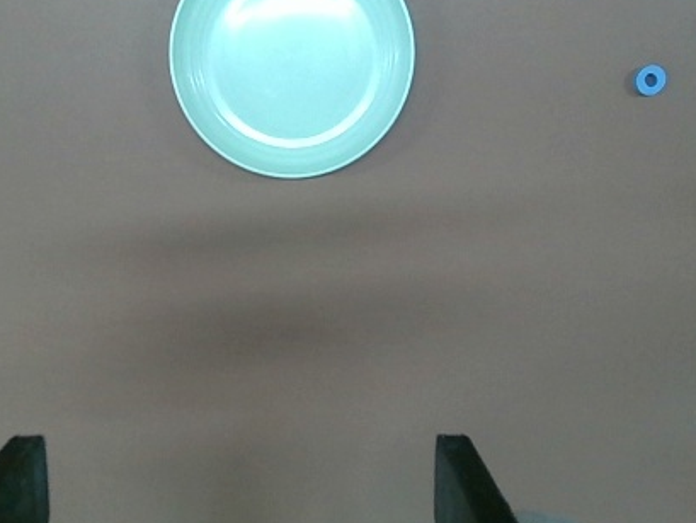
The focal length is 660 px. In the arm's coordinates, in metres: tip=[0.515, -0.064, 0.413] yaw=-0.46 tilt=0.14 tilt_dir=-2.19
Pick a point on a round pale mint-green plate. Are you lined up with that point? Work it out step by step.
Round pale mint-green plate: pixel (291, 43)
Going straight down, the gripper lands at: (282, 165)
Offset right in the image ≈ 0.009 m
Offset up in the image ≈ 0.101 m
Image right, in the arm's axes = (cos(yaw), sin(yaw)) = (cos(-0.46), sin(-0.46)) = (0.896, -0.444)
Image up, in the arm's axes = (-sin(yaw), cos(yaw)) = (0.444, 0.896)
Move = offset right × image right + offset up × image up = 0.009 × (0.896, -0.444) + 0.101 × (0.444, 0.896) = (0.053, 0.087) m
Target = tip + move = (0.515, -0.064) + (0.053, 0.087) = (0.568, 0.023) m
Distance to move = √(0.053² + 0.087²) = 0.102 m
Lined up (within 0.02 m)? 0.102 ≥ 0.02, so no
